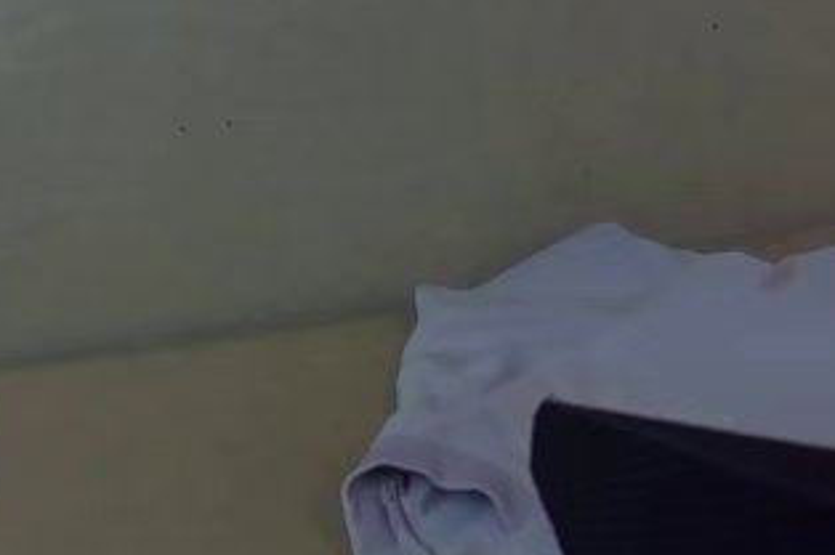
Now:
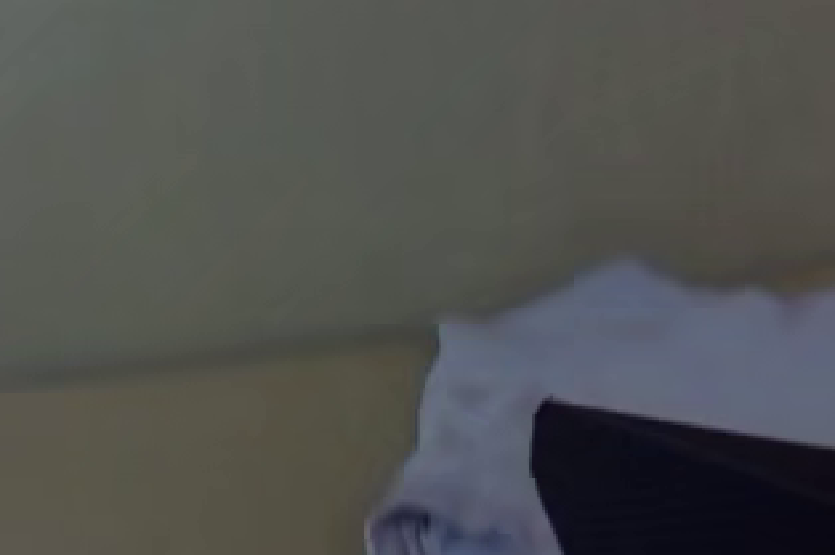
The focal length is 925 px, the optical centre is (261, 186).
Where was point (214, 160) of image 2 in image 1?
[184, 133]
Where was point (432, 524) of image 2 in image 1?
[411, 482]
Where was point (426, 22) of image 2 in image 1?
out of view
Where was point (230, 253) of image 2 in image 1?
[202, 227]
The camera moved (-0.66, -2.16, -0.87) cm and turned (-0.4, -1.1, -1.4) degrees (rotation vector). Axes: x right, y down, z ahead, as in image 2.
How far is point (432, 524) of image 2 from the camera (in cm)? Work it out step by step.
Same point in image 1: (411, 482)
Lens distortion: too large to triangulate
Depth ≈ 35.1 cm
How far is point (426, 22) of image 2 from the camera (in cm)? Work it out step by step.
Same point in image 1: out of view, so can't triangulate
Depth ≈ 55.4 cm
